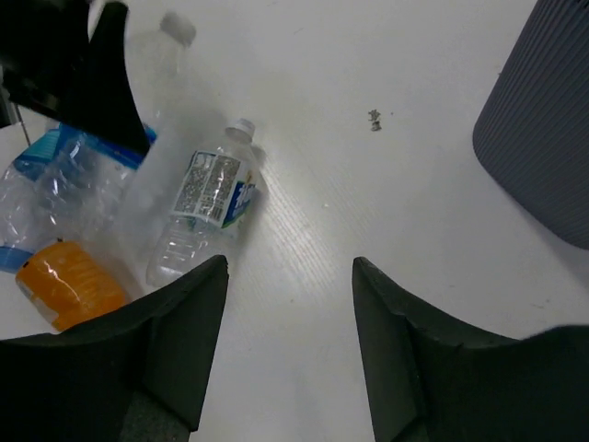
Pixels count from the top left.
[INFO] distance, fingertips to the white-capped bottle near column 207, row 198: 8.3 in
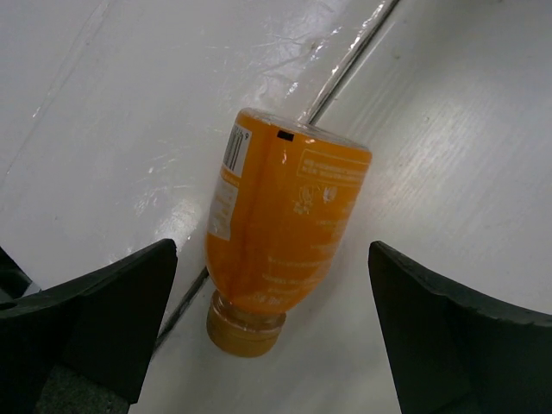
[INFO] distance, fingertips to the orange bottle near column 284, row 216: 0.9 in
